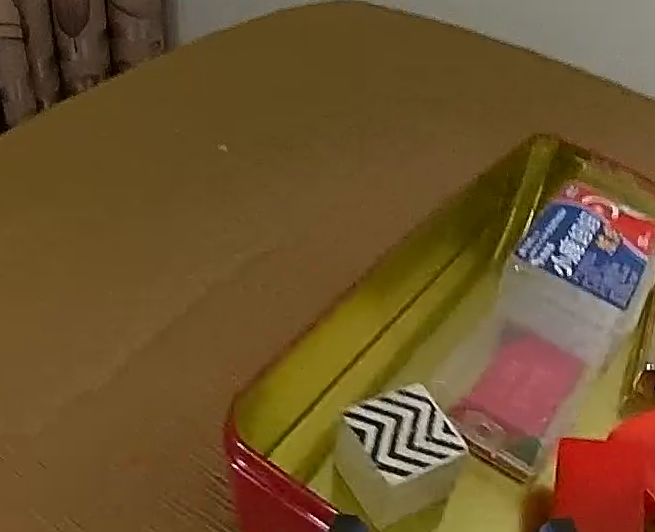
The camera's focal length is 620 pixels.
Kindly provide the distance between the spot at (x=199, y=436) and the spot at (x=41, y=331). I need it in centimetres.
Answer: 10.4 centimetres
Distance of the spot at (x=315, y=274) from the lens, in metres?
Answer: 0.287 metres
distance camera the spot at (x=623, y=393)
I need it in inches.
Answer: 8.9 inches
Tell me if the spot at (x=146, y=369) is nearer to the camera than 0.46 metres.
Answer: yep
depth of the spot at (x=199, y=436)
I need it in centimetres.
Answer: 22.1 centimetres
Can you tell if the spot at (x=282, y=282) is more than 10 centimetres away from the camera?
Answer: yep
